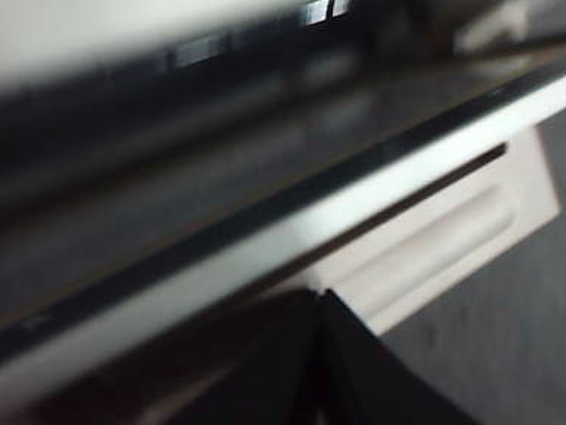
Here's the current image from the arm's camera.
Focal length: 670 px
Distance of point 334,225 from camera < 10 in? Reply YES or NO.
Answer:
YES
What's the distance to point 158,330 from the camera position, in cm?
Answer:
Approximately 11.0 cm
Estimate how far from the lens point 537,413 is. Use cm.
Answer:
Approximately 35.4 cm
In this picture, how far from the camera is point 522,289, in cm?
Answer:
Approximately 36.7 cm
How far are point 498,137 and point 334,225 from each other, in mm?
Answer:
Approximately 39 mm
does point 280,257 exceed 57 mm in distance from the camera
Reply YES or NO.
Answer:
YES
